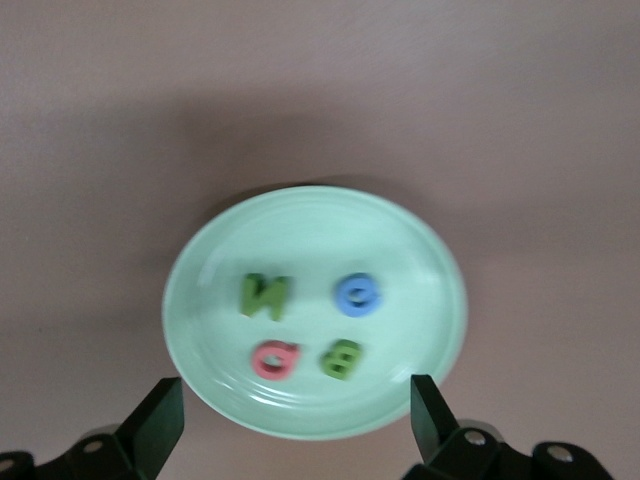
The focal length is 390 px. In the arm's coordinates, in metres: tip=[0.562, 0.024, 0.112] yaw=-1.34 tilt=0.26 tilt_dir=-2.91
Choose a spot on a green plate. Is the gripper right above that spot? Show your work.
Green plate: pixel (312, 235)
Spot straight below the gripper: (304, 271)
Gap right in the picture ≈ 0.006 m
Gap up in the picture ≈ 0.026 m
Picture right, in the arm's axes = (cos(yaw), sin(yaw)) = (cos(-1.34), sin(-1.34)) = (0.229, -0.973)
Picture up, in the arm's axes = (-sin(yaw), cos(yaw)) = (0.973, 0.229)
Move = gap right × picture right + gap up × picture up = 0.006 × (0.229, -0.973) + 0.026 × (0.973, 0.229) = (0.027, 0.000) m
Goal = tip + move = (0.562, 0.024) + (0.027, 0.000) = (0.589, 0.024) m
Distance to move = √(0.027² + 0.000²) = 0.027 m
Lined up (within 0.02 m)? 0.027 ≥ 0.02, so no
